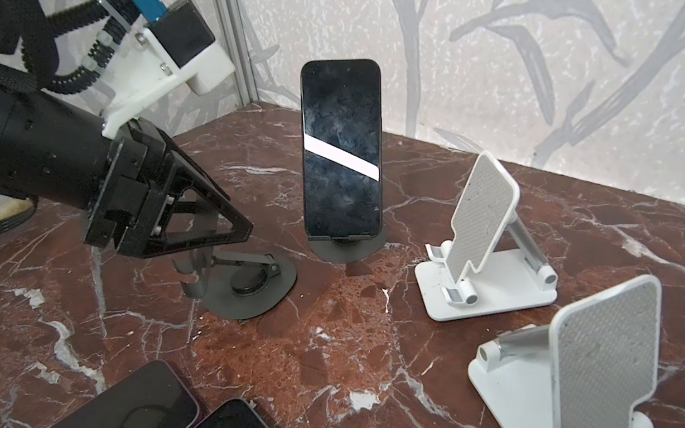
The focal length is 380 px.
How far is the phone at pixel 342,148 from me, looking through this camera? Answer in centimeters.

about 34.6 centimeters

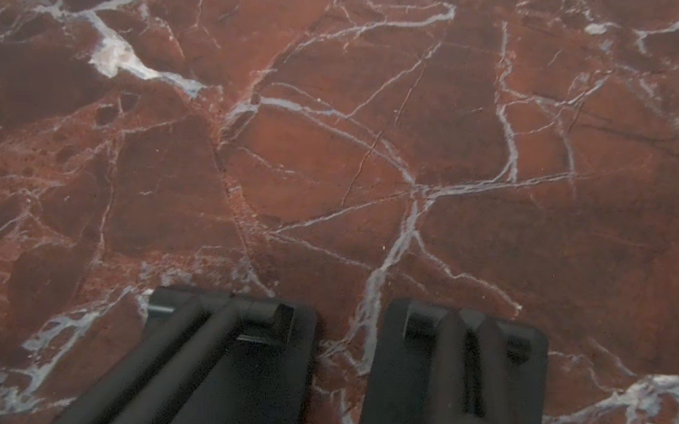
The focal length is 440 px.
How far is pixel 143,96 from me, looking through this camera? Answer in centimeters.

about 25.3 centimeters

